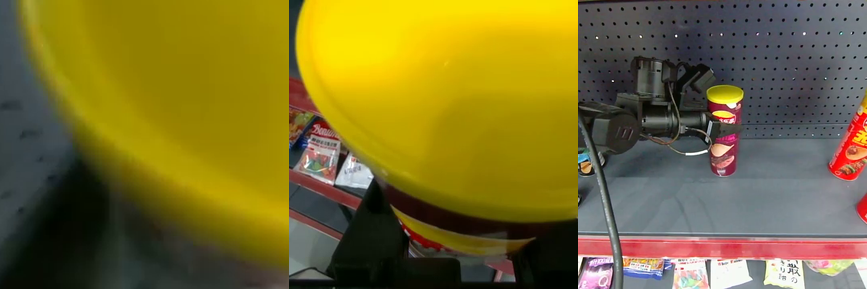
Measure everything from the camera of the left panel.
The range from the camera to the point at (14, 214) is 24.7 cm.
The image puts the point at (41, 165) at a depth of 24.4 cm.
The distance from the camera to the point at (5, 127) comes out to 20.7 cm.
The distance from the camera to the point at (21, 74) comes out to 19.8 cm.
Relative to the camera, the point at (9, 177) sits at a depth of 22.8 cm.
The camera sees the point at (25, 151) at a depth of 22.8 cm.
